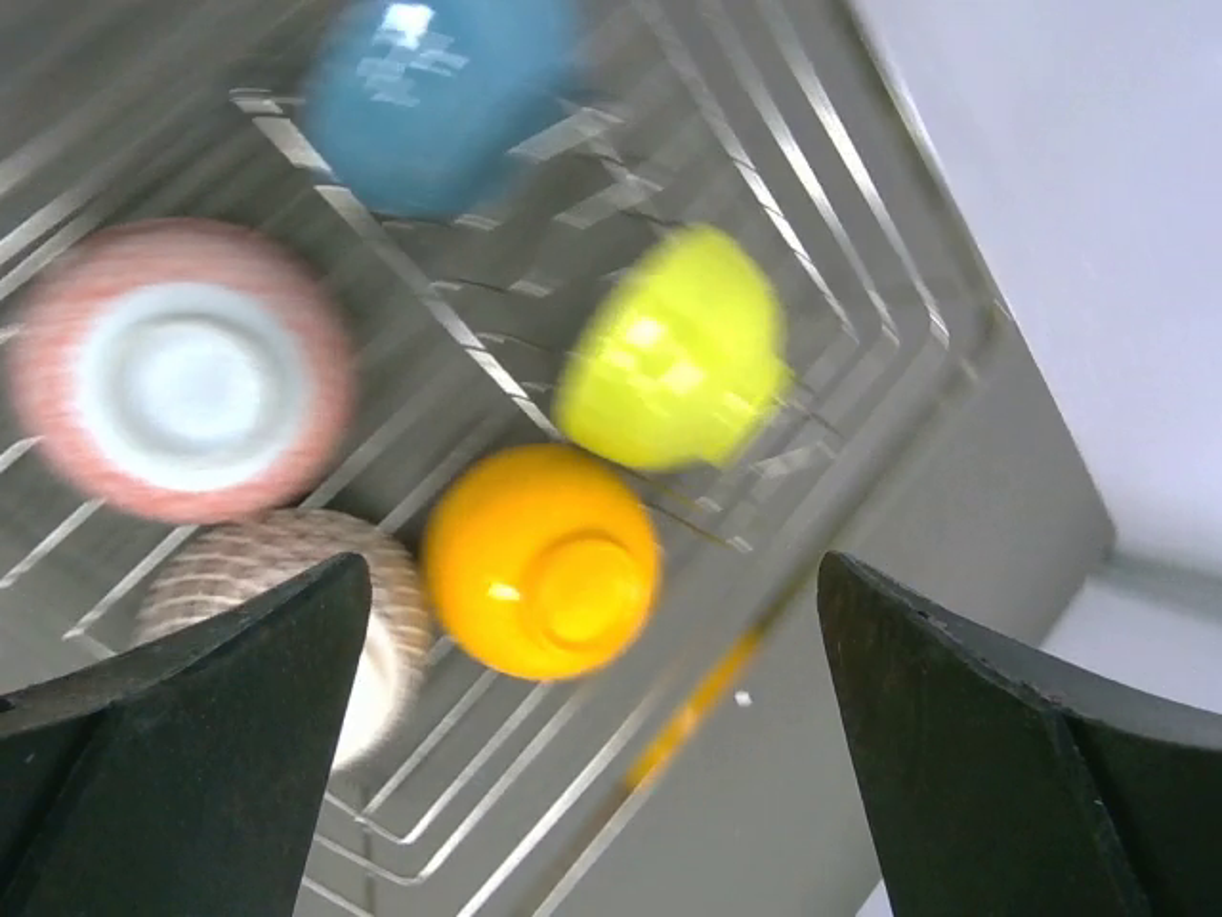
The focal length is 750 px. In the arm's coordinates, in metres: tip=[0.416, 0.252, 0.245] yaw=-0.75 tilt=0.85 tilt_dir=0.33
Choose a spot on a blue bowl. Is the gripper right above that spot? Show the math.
Blue bowl: pixel (428, 94)
Spot straight below the gripper: (370, 445)
Gap right in the image ≈ 0.002 m
Gap up in the image ≈ 0.122 m
Image right, in the arm's axes = (cos(yaw), sin(yaw)) = (cos(-0.75), sin(-0.75)) = (0.732, -0.682)
Image up, in the arm's axes = (-sin(yaw), cos(yaw)) = (0.682, 0.732)
Move = gap right × image right + gap up × image up = 0.002 × (0.732, -0.682) + 0.122 × (0.682, 0.732) = (0.085, 0.088) m
Goal = tip + move = (0.416, 0.252) + (0.085, 0.088) = (0.501, 0.340) m
Length of the move = √(0.085² + 0.088²) = 0.122 m
Lined up (within 0.02 m)? 0.122 ≥ 0.02, so no
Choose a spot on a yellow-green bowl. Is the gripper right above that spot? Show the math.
Yellow-green bowl: pixel (669, 356)
Spot straight below the gripper: (370, 445)
Gap right in the image ≈ 0.092 m
Gap up in the image ≈ 0.041 m
Image right, in the arm's axes = (cos(yaw), sin(yaw)) = (cos(-0.75), sin(-0.75)) = (0.732, -0.682)
Image up, in the arm's axes = (-sin(yaw), cos(yaw)) = (0.682, 0.732)
Move = gap right × image right + gap up × image up = 0.092 × (0.732, -0.682) + 0.041 × (0.682, 0.732) = (0.095, -0.033) m
Goal = tip + move = (0.416, 0.252) + (0.095, -0.033) = (0.511, 0.219) m
Length of the move = √(0.095² + (-0.033)²) = 0.101 m
Lined up (within 0.02 m)? 0.101 ≥ 0.02, so no
